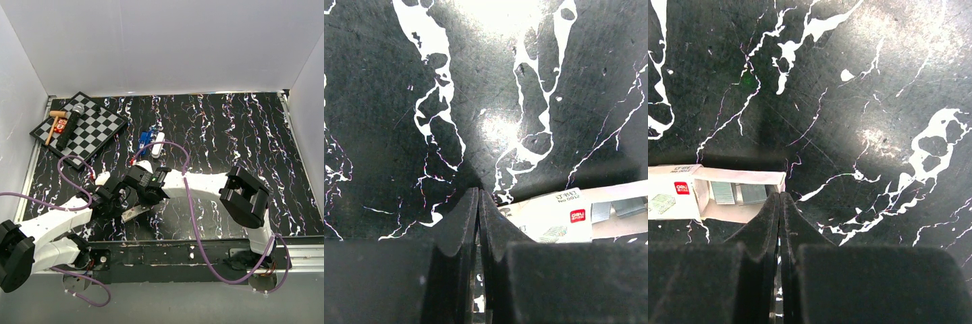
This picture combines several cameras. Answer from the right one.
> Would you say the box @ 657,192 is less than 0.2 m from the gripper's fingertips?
yes
